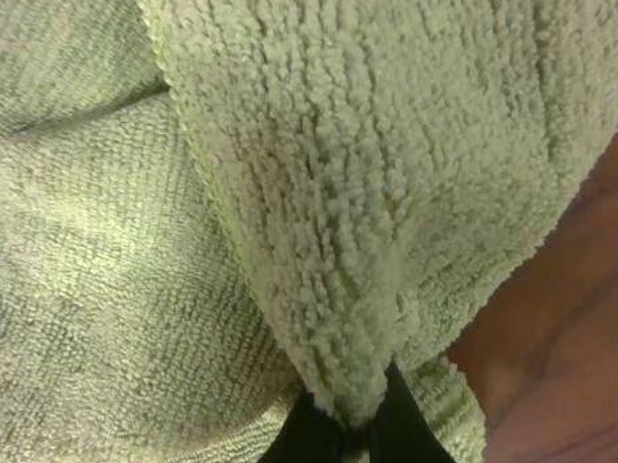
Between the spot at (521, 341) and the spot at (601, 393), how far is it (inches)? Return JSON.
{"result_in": 1}
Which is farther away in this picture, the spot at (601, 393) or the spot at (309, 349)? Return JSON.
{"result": "spot at (601, 393)"}
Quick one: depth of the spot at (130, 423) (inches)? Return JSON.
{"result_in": 5}
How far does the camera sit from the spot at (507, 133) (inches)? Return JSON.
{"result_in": 3}
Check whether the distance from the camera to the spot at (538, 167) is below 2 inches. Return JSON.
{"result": false}
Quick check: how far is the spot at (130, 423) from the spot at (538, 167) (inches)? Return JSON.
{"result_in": 5}
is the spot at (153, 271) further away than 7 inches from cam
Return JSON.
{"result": false}
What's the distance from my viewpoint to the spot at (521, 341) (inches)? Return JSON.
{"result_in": 4}
